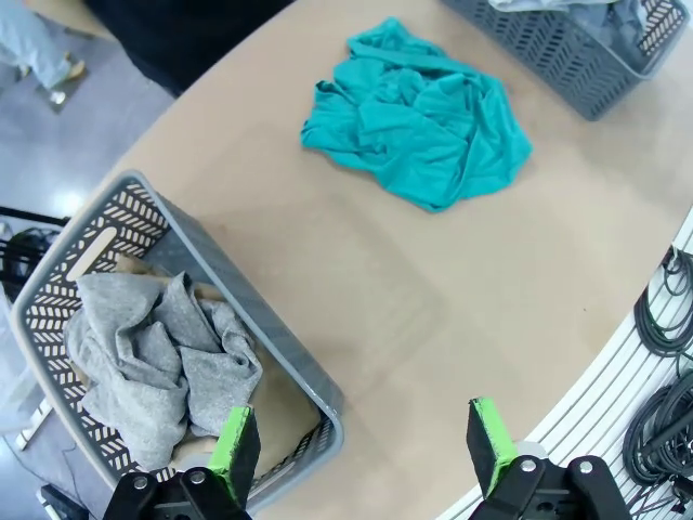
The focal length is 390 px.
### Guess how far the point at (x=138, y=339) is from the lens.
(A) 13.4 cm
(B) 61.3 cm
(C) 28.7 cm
(C) 28.7 cm

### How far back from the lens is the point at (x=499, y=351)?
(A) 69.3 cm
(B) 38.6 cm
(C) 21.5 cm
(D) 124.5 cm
(B) 38.6 cm

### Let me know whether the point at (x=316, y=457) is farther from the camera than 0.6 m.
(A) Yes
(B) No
(B) No

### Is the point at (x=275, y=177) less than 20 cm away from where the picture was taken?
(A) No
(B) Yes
(A) No

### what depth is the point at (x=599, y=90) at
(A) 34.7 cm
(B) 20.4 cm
(A) 34.7 cm

